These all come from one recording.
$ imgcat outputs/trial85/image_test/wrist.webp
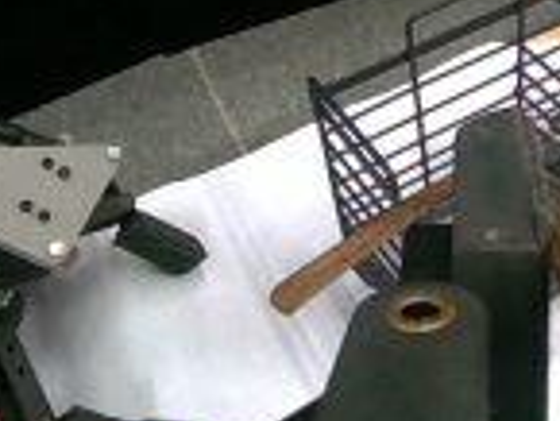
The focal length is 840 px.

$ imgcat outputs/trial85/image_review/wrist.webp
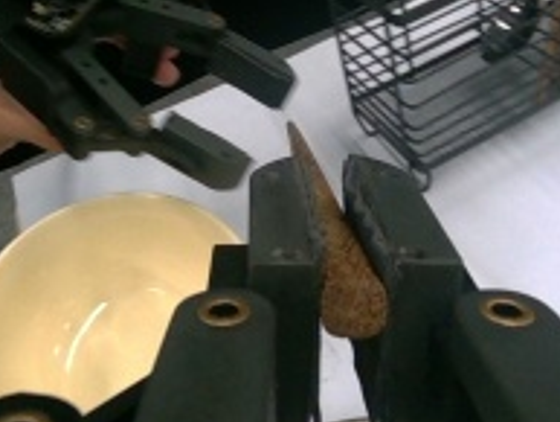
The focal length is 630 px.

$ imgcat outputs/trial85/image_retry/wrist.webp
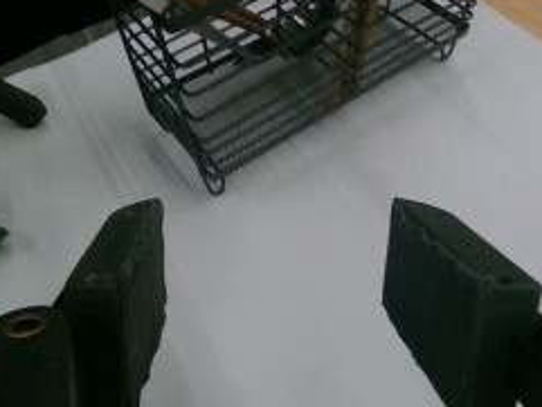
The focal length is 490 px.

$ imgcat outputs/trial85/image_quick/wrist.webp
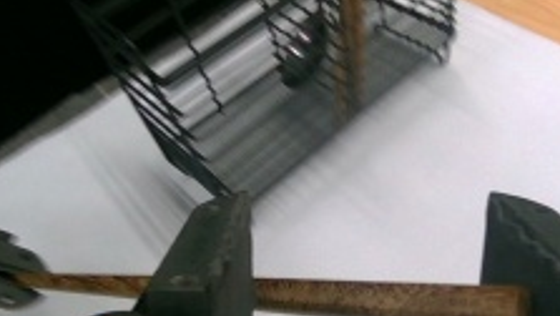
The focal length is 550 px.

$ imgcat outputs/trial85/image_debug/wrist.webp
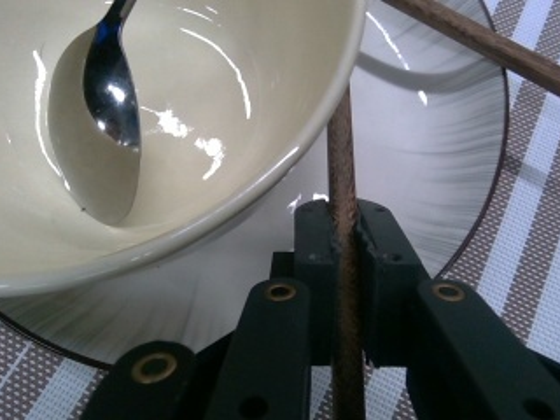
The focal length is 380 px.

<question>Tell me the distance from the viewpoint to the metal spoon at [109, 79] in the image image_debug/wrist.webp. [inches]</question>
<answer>I'd say 3.9 inches.</answer>
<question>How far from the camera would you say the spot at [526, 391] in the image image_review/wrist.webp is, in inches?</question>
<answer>The spot at [526, 391] in the image image_review/wrist.webp sits about 2.3 inches away.</answer>
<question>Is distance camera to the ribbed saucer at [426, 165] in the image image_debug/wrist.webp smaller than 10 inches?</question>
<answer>yes</answer>
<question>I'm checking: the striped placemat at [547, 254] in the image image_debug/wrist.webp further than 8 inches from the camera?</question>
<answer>no</answer>
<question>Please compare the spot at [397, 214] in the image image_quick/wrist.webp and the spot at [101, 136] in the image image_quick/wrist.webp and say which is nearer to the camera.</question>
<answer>The spot at [397, 214] in the image image_quick/wrist.webp is closer.</answer>
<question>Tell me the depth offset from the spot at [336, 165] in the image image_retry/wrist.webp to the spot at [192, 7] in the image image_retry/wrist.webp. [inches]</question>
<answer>Roughly -4.5 inches.</answer>
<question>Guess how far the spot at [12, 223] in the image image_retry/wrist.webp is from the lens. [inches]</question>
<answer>About 11.4 inches from the camera.</answer>
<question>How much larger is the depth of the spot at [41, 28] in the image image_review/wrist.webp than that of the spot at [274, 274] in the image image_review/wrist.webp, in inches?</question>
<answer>Around 6.9 inches, I think.</answer>
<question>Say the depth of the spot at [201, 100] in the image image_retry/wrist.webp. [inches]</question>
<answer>Roughly 13.3 inches.</answer>
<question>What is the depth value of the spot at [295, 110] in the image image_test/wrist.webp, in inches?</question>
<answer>53.0 inches.</answer>
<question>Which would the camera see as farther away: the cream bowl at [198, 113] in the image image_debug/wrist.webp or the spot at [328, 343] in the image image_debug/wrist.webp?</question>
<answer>The cream bowl at [198, 113] in the image image_debug/wrist.webp is further.</answer>
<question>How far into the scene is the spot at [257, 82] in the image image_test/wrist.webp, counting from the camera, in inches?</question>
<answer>It's 54.2 inches away.</answer>
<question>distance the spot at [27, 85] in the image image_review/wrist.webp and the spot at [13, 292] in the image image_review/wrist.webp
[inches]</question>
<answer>About 3.7 inches apart.</answer>
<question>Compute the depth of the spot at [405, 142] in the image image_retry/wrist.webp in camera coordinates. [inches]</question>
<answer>12.3 inches.</answer>
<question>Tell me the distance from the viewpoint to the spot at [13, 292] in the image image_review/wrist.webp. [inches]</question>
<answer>It's 11.1 inches away.</answer>
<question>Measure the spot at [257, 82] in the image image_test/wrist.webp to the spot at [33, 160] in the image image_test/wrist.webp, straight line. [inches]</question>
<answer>Roughly 41.5 inches in a straight line.</answer>
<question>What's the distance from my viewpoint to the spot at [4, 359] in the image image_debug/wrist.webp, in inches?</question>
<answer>4.9 inches from the camera.</answer>
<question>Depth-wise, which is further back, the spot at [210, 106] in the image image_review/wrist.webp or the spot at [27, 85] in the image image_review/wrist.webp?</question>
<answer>Probably the spot at [210, 106] in the image image_review/wrist.webp.</answer>
